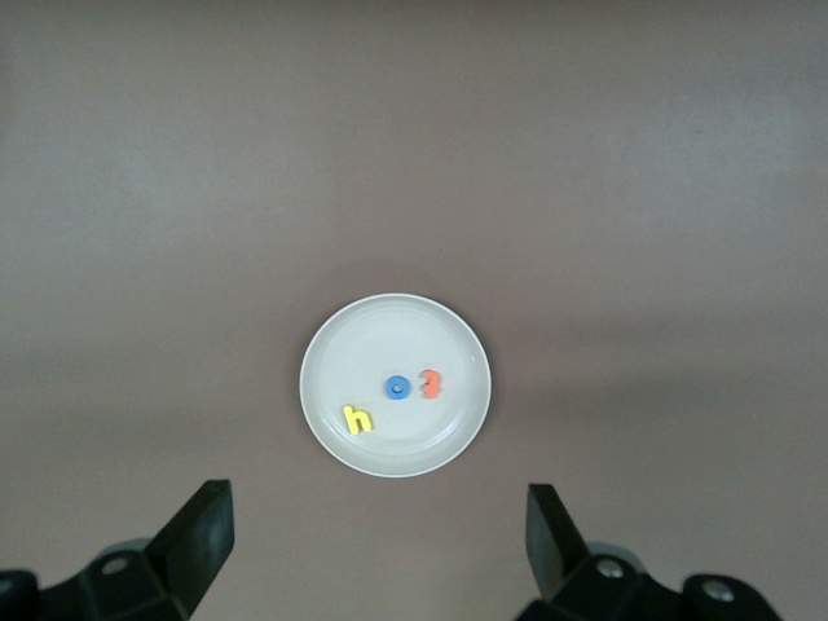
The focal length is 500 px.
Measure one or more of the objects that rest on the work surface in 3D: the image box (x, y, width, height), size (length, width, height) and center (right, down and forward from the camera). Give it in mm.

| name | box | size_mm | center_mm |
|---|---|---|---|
| white plate | [300, 294, 192, 183] | [194, 194, 17] | [-19, 81, 536] |

